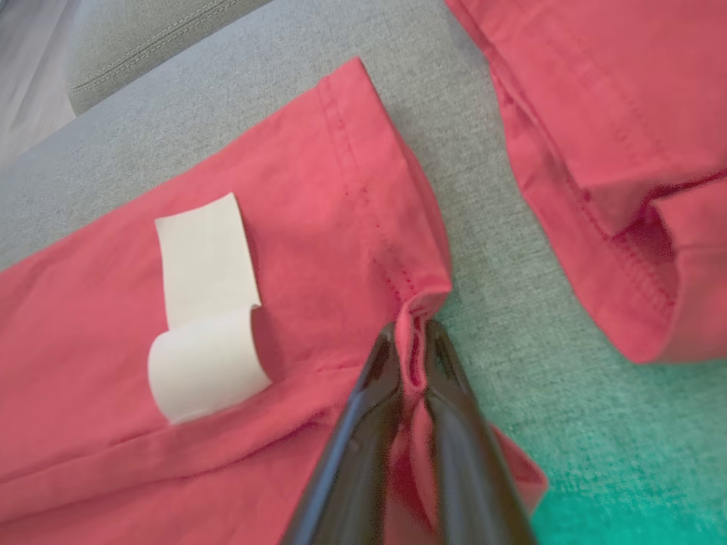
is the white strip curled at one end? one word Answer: Yes
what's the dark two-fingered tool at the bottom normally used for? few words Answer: gripping and picking things up
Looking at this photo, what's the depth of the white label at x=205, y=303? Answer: 10.8 cm
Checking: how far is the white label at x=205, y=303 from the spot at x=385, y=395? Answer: 5.9 cm
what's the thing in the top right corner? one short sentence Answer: It's a piece of folded red fabric, probably part of a garment.
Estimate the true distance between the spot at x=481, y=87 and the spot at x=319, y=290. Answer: 8.8 cm
